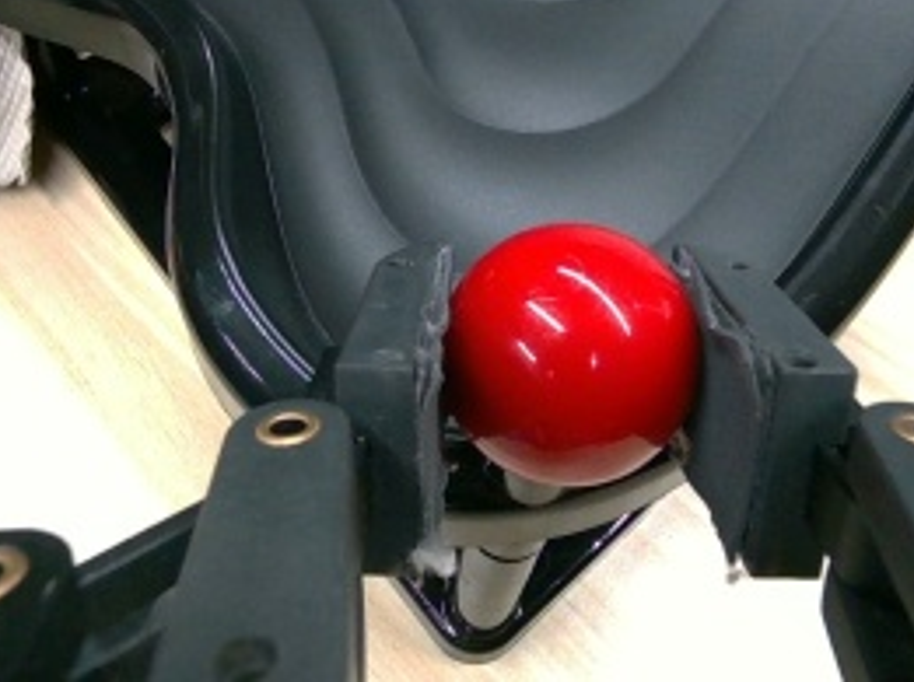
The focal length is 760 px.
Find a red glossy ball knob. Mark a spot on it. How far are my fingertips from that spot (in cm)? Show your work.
Where the fingertips would meet: pixel (553, 306), depth: about 11.2 cm
Red glossy ball knob: pixel (572, 337), depth: about 8.5 cm
Forward = object depth - fingertip depth = 8.5 - 11.2 = -2.7 cm
Right of the fingertips: about 0.0 cm
Down from the fingertips: about 0.2 cm
Total distance = sqrt(forward^2 + right^2 + down^2) = sqrt((-2.7)^2 + 0.0^2 + 0.2^2) = 2.7 cm
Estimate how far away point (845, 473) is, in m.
0.070
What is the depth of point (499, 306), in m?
0.089
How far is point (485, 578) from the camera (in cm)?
16.6
